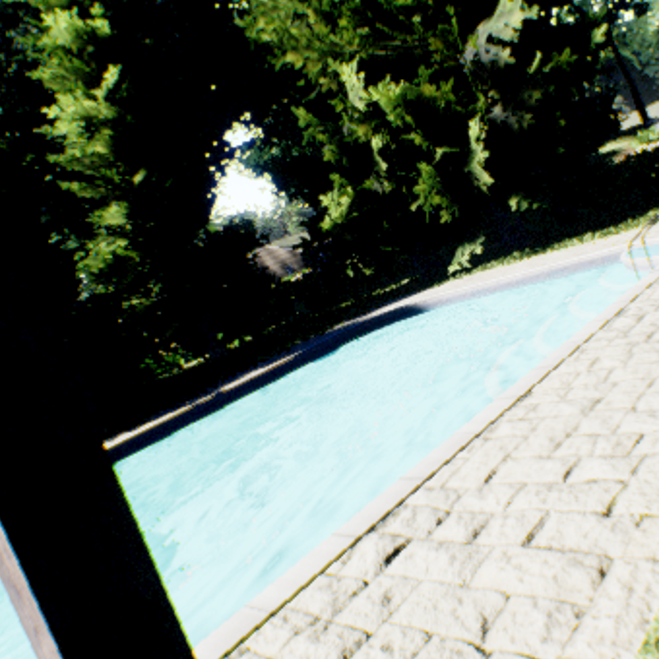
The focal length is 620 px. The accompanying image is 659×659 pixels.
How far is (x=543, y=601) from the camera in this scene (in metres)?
3.14

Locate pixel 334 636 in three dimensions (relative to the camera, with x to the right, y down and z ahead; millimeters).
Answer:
(55, 1755, 3669)

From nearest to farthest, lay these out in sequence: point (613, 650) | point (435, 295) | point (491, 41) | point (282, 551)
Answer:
point (613, 650), point (282, 551), point (435, 295), point (491, 41)

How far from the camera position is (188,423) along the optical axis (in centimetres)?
1495

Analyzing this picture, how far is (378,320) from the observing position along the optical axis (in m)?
18.7

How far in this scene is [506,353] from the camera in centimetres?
1577

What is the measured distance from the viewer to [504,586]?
11.2 ft

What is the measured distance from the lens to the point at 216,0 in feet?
127

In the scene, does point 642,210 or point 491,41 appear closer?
point 642,210

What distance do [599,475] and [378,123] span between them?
1853cm

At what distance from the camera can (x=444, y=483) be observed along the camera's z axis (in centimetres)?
506

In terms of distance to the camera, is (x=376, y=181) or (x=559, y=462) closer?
(x=559, y=462)

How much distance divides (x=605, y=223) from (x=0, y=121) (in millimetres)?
19981

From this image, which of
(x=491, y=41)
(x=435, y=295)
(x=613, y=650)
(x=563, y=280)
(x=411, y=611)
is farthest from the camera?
(x=491, y=41)

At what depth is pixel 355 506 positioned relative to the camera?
38.2 ft

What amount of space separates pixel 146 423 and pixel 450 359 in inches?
337

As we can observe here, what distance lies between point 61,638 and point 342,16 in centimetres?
2373

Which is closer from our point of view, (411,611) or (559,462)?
(411,611)

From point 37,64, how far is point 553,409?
29.8 metres

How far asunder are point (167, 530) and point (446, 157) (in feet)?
47.9

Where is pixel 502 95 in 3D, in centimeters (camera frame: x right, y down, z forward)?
(640, -854, 2164)

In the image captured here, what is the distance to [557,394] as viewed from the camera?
600 centimetres

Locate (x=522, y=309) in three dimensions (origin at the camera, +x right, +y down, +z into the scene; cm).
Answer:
(531, -56, 1631)
